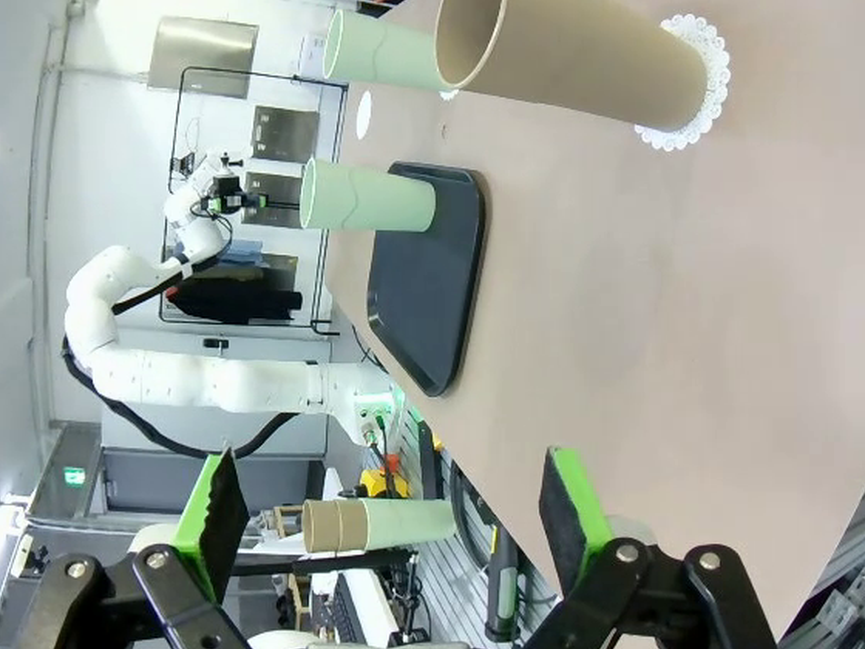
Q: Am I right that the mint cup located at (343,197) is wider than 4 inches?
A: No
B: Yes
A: A
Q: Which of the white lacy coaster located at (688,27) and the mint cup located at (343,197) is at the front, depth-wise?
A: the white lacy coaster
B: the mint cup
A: A
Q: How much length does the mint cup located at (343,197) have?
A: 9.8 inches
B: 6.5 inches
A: B
